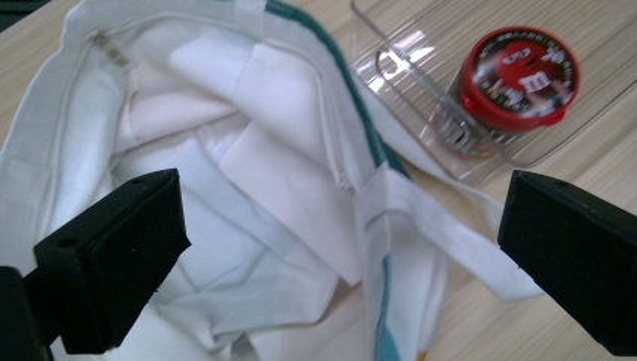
The tote bag @ [248, 188] lies at roughly 26.5 cm from the camera.
Measured across, the red lid @ [520, 75] comes to 6.6 cm.
The distance between the lens and the red lid @ [520, 75] is 19.0 cm.
